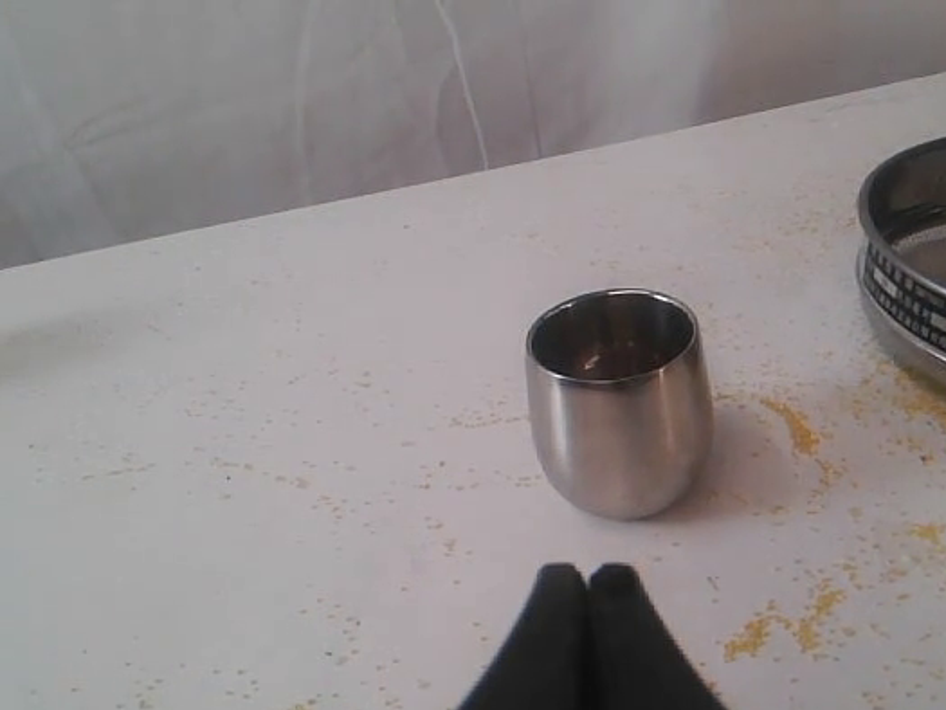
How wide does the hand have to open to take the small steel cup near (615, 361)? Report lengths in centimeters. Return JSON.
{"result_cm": 6.9}
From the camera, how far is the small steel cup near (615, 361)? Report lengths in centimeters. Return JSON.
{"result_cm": 36.8}
